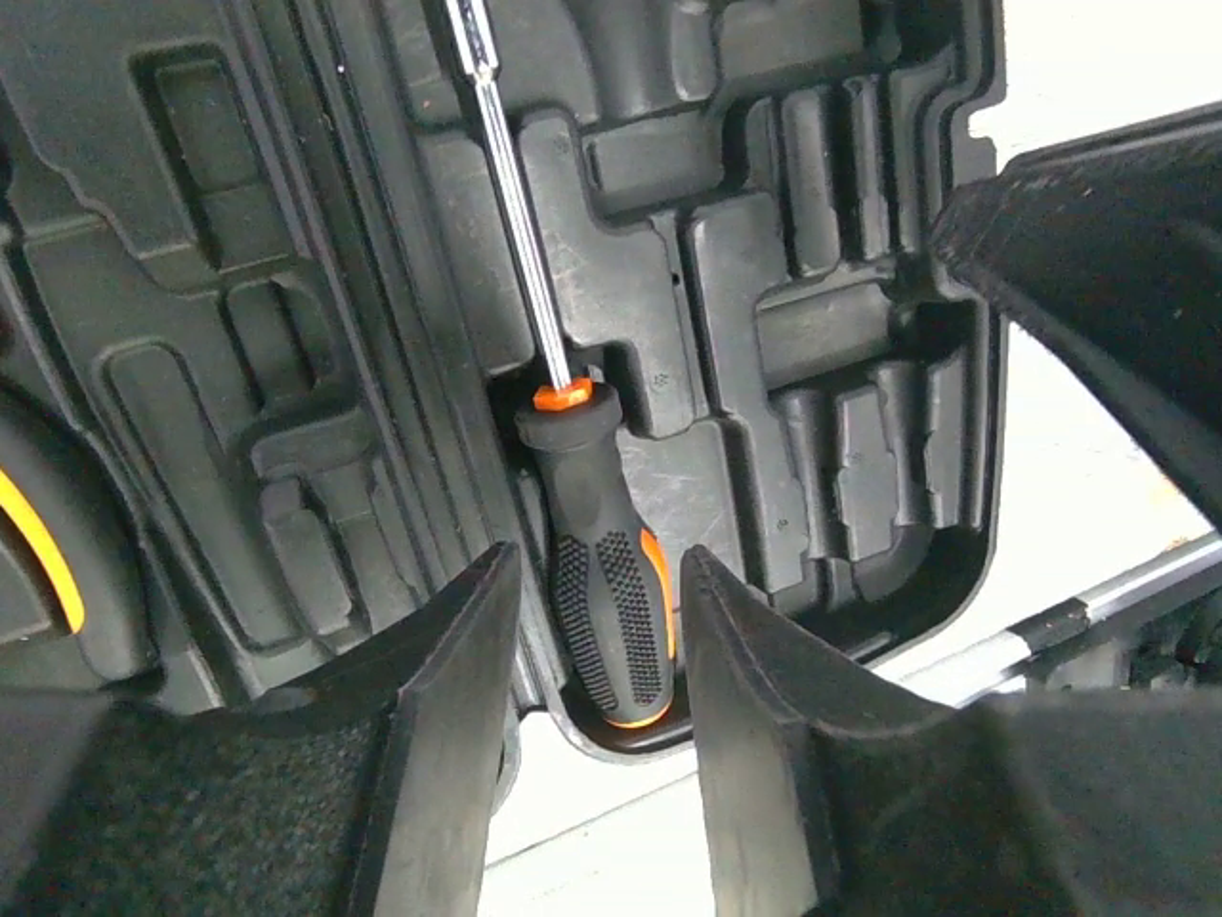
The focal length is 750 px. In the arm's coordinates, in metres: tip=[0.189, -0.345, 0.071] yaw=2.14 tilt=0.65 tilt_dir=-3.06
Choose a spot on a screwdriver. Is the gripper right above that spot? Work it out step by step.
Screwdriver: at (608, 562)
Going straight down, the gripper lands at: (555, 508)
Offset right in the picture ~ 0.012 m
Offset up in the picture ~ -0.013 m
Picture right, in the arm's axes = (cos(yaw), sin(yaw)) = (cos(2.14), sin(2.14)) = (-0.539, 0.842)
Picture up, in the arm's axes = (-sin(yaw), cos(yaw)) = (-0.842, -0.539)
Move = offset right * picture right + offset up * picture up = 0.012 * (-0.539, 0.842) + (-0.013) * (-0.842, -0.539) = (0.004, 0.017) m
Target = tip + move = (0.189, -0.345) + (0.004, 0.017) = (0.193, -0.328) m
Length of the move = sqrt(0.004**2 + 0.017**2) = 0.017 m
Lined up (within 0.02 m)? 0.017 < 0.02, so yes
